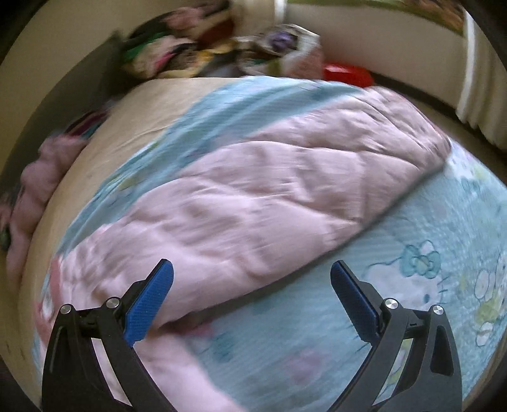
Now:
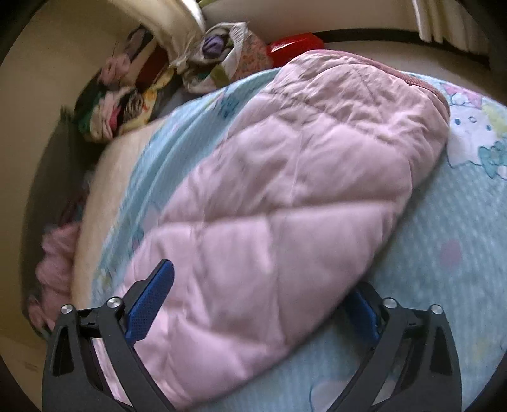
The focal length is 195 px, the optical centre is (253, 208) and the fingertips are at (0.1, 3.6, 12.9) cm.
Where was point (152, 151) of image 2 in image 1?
[225, 97]
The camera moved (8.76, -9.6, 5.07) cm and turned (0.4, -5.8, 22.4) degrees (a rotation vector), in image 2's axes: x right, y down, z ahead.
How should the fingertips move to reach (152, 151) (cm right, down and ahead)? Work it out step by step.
Match in image 1: (225, 97)
Lens distortion: too large to triangulate
Estimated depth ≈ 28.4 cm
Right of the camera ≈ -16.8 cm
Down from the camera ≈ -9.6 cm
From the fingertips = (right, down, depth) − fingertips = (-16.8, -9.6, 28.4) − (0.1, 3.6, 12.9) = (-16.9, -13.2, 15.5) cm
Between the fingers? no
